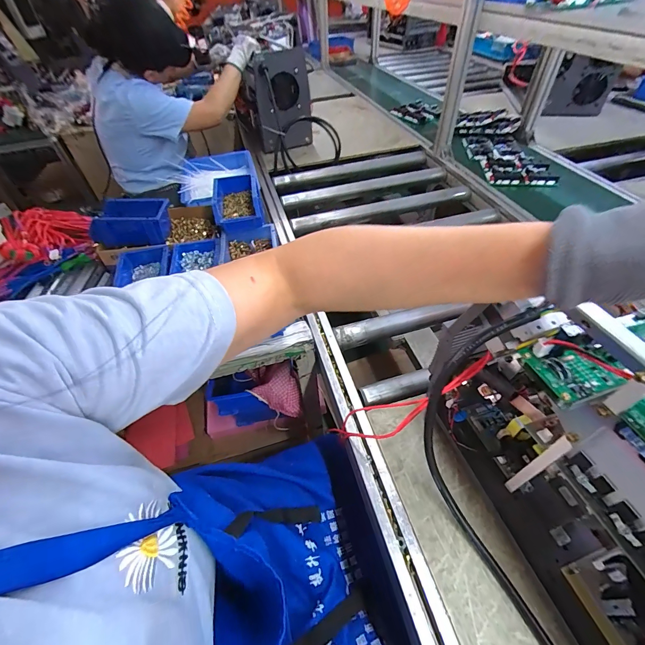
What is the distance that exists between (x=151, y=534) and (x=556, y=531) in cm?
46.7

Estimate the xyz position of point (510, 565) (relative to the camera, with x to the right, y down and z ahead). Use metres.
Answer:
(0.231, 0.299, 0.403)

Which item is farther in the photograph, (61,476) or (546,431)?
(546,431)

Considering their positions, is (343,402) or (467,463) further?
(343,402)

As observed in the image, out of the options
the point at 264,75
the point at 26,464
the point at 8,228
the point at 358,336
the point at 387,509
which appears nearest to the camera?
the point at 26,464

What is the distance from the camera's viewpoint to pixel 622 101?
1335 millimetres

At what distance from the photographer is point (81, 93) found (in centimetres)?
160.7

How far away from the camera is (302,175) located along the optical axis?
117.2cm

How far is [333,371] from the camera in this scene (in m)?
0.591

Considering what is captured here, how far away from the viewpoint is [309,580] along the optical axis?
48.0 centimetres

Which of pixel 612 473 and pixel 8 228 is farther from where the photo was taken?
pixel 8 228

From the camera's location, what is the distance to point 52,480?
16.5 cm

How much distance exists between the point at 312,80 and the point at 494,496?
2.408 m

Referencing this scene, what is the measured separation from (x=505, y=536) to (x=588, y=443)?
0.190m

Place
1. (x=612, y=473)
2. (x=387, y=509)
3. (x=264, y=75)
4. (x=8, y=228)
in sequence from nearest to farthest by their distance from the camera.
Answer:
(x=612, y=473) → (x=387, y=509) → (x=8, y=228) → (x=264, y=75)

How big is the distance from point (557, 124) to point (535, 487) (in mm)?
1630

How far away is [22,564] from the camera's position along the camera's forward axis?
145 mm

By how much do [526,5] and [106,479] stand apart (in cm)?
117.0

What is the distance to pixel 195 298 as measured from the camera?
22.5 centimetres

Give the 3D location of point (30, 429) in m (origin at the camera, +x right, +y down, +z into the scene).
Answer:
(-0.144, 0.053, 0.162)

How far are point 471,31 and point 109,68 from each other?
1.056 meters

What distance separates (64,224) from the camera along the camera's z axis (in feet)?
2.712

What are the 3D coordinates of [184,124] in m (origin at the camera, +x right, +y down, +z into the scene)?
(-0.442, -0.637, 1.054)
